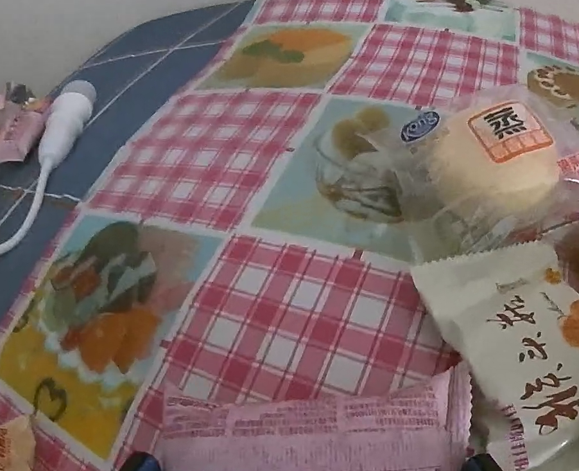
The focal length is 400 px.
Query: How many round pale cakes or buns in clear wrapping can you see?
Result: There is one.
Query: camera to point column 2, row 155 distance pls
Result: 31.5 centimetres
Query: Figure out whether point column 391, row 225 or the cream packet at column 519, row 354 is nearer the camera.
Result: The cream packet at column 519, row 354
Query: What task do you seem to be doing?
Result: Picking up packaged snacks
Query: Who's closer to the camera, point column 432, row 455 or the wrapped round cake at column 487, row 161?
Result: Point column 432, row 455
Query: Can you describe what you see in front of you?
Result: Several packaged snacks lie on a table covered with a pink and white checked cloth that has food pictures printed on it. A pink packet is at the bottom, with a cream packet and a round item in clear wrapping on the right. A white object with a cord rests on a blue tiled surface at the left.
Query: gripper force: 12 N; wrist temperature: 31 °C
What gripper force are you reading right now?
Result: 12 N
